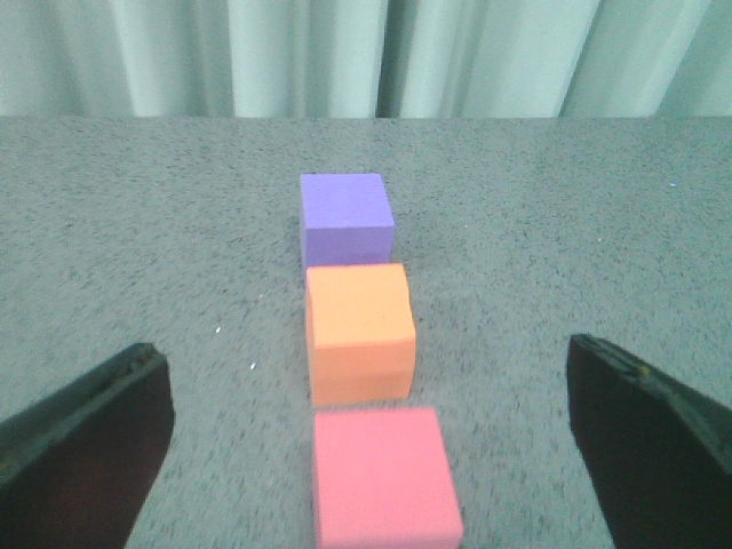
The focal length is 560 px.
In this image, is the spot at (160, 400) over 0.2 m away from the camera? no
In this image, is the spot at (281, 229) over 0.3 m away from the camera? yes
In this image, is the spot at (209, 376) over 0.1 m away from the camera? yes
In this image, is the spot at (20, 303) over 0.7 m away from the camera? no
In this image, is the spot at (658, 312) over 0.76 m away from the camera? no
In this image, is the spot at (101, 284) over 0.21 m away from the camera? yes
